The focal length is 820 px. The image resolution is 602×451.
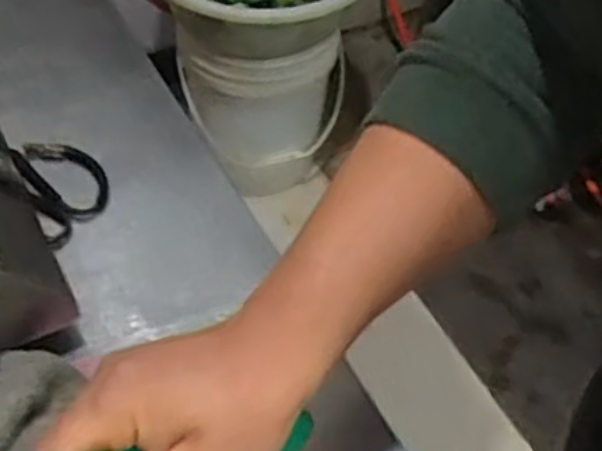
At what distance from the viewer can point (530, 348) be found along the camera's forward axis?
1.51 meters

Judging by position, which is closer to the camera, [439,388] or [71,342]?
[71,342]

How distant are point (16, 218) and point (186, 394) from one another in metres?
0.26

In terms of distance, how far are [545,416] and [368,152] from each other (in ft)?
3.68

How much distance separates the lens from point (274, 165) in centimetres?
163.1

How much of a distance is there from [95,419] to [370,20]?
5.690 feet

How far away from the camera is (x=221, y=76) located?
138.1 cm

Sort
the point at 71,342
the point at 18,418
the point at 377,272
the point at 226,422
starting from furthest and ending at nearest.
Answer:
1. the point at 71,342
2. the point at 18,418
3. the point at 377,272
4. the point at 226,422

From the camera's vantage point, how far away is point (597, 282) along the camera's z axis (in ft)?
4.99

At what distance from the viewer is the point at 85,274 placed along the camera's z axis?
1.978 feet

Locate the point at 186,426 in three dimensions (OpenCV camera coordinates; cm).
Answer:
(-4.7, 8.2, 33.7)

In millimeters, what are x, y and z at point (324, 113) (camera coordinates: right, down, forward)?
(44, -211, 1547)

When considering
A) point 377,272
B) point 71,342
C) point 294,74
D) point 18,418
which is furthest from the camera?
point 294,74

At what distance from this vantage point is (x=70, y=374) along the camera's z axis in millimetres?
510

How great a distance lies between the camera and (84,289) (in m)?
0.59

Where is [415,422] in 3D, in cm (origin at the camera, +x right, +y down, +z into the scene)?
(17.5, 30.1, 127.4)

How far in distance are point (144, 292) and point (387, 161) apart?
0.27 m

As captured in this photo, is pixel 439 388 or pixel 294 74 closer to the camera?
pixel 439 388

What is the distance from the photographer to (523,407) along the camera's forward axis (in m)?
1.43

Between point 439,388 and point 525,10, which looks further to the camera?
point 439,388

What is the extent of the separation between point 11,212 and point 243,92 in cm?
91.1

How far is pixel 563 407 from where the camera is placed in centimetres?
141.3

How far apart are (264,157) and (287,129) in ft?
0.27
